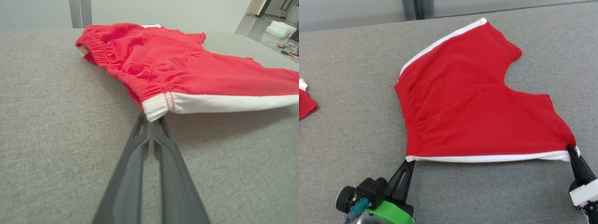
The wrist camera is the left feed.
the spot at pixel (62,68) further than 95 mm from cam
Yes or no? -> yes
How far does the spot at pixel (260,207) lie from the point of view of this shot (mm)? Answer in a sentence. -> The estimated depth of the spot at pixel (260,207) from the camera is 141 mm.
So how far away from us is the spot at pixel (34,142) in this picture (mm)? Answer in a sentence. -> Seen from the camera, the spot at pixel (34,142) lies at a depth of 128 mm.
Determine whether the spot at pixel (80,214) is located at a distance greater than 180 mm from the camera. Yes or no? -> no
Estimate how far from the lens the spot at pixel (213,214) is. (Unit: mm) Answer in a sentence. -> Seen from the camera, the spot at pixel (213,214) lies at a depth of 128 mm.
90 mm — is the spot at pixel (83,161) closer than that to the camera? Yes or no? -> no
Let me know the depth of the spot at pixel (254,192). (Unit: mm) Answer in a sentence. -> The distance between the lens and the spot at pixel (254,192) is 149 mm.
